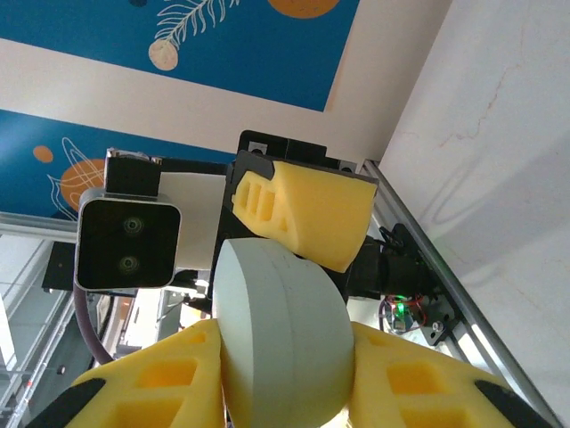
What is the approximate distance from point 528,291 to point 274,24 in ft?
1.755

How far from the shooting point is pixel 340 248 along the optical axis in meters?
0.100

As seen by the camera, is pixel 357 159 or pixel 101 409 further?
pixel 357 159

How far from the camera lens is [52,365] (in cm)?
453.9

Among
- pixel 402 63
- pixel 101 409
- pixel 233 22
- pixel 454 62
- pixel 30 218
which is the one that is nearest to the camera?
pixel 101 409

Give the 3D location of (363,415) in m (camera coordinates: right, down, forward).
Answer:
(0.014, 0.036, 0.062)

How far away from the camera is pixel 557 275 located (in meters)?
0.327

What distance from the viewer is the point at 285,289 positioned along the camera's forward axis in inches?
3.20

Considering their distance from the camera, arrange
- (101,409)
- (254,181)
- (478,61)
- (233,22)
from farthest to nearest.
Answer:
(233,22) → (478,61) → (254,181) → (101,409)

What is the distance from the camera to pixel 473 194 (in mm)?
444

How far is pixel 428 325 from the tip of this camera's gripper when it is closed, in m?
0.443

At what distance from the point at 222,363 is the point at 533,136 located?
1.388ft

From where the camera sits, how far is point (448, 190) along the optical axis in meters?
0.492

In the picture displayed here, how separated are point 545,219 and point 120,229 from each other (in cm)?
38.6

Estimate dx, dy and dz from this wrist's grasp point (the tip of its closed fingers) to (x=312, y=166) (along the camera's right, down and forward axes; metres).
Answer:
(0.009, -0.050, 0.026)

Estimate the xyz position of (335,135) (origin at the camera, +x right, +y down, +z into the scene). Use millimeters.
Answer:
(107, -162, 718)

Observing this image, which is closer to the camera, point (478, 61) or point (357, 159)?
point (478, 61)

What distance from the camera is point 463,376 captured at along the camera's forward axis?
0.065m

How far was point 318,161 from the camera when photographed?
0.166 metres

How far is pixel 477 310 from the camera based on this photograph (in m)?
0.415

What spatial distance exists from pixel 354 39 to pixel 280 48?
13.2 cm

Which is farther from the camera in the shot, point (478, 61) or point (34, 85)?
point (34, 85)

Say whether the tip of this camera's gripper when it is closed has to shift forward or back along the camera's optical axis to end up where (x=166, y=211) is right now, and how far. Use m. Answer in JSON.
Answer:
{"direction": "forward", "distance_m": 0.061}

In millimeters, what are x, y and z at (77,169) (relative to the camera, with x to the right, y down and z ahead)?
(-419, -89, 705)

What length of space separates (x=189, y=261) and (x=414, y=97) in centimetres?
56.3

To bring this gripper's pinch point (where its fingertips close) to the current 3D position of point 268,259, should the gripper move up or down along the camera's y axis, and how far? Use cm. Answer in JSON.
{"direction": "up", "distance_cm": 2.2}

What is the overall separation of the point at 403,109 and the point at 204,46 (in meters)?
0.372
